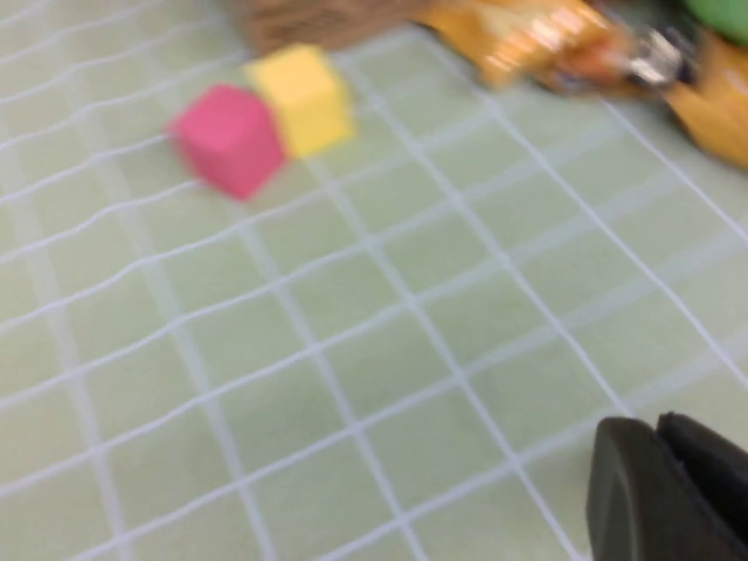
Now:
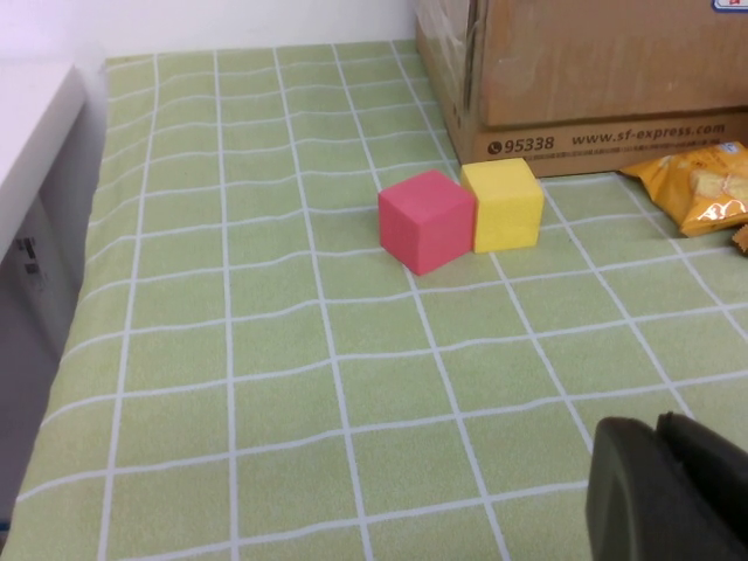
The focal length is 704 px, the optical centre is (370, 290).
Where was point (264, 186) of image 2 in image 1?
[49, 133]
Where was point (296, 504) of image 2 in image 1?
[175, 486]
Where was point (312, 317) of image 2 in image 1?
[144, 279]
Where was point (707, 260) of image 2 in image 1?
[519, 109]
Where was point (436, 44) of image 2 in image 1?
out of view
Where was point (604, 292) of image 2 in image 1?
[428, 172]
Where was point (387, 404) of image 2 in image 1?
[242, 355]
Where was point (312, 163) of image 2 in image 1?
[96, 90]
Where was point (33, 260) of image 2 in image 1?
out of view
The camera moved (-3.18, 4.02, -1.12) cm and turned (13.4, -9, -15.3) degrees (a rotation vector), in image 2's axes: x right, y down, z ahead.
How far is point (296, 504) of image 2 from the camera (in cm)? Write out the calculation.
Match in image 1: (175, 486)
Lens distortion: small
Corrected for the turn = (175, 486) rotated by (-13.4, 9, 15.3) degrees = (208, 617)
Shift in y = 617 - 504 = 113 px
Pixels from centre = 617 - 290 = 327 px
Depth = (focal length * move down - pixels from centre * move ahead) / shift = (704 * 4.02 - 327 * (-1.12)) / 113 = (2830.08 - (-366.24)) / 113 = 3196.32 / 113 = 28.3 cm
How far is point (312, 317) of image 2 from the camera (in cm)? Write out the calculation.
Match in image 1: (144, 279)
Lens distortion: small
Corrected for the turn = (144, 279) rotated by (-13.4, 9, 15.3) degrees = (247, 398)
Shift in y = 398 - 317 = 81 px
Pixels from centre = 398 - 290 = 108 px
Depth = (focal length * move down - pixels from centre * move ahead) / shift = (704 * 4.02 - 108 * (-1.12)) / 81 = (2830.08 - (-120.96)) / 81 = 2951.04 / 81 = 36.4 cm
